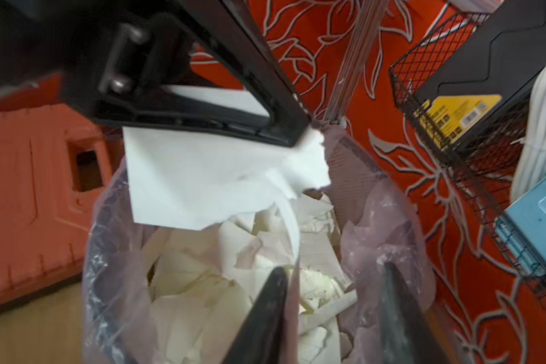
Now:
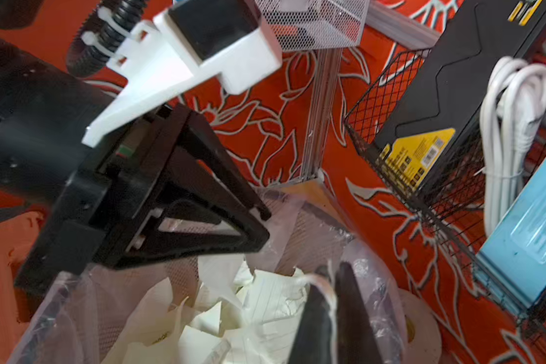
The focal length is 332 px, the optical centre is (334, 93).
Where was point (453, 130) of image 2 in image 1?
[499, 97]
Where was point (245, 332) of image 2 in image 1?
[276, 236]
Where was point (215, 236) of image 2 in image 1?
moved
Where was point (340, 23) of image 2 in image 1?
out of view
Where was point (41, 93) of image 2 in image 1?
moved
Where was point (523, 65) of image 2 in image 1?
out of view
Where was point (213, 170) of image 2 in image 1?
moved
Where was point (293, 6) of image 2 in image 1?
out of view
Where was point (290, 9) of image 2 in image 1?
out of view
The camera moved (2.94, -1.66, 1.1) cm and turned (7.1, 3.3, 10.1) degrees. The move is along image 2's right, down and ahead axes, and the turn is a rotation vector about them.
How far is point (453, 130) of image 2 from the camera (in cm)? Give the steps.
Same point in image 1: (499, 97)
Lens distortion: small
Corrected for the turn = (499, 97) rotated by (-7.1, -3.3, -10.1) degrees = (478, 111)
Shift in x = 478 - 453 = 25 px
Pixels from centre = 478 - 334 = 144 px
Depth = (focal length · move right - pixels from centre · move ahead) / shift = (332 · 2.94 - 144 · 1.1) / 25 = (976.08 - 158.4) / 25 = 817.68 / 25 = 32.7 cm
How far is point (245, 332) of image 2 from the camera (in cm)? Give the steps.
Same point in image 1: (276, 236)
Lens distortion: small, but non-square pixels can throw off triangulation
Estimated depth ≈ 28.1 cm
